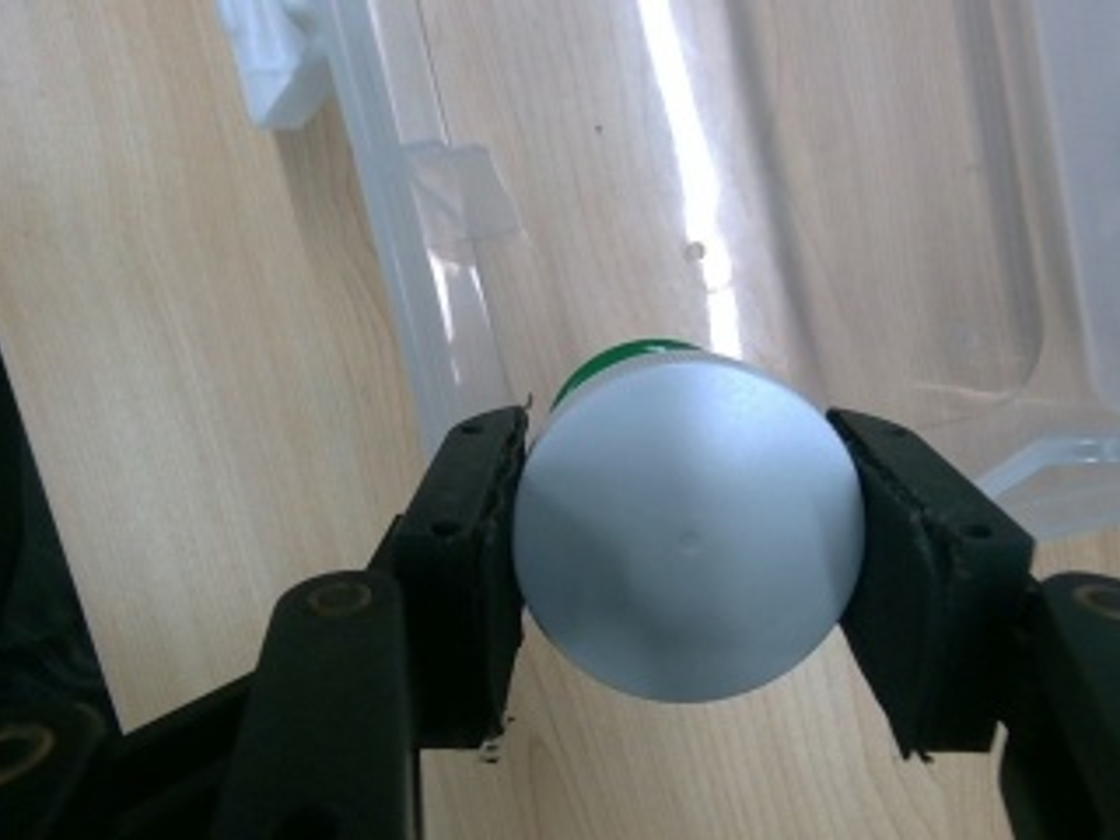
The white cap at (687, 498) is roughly 1.6 inches across.
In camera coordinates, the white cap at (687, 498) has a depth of 3.3 inches.
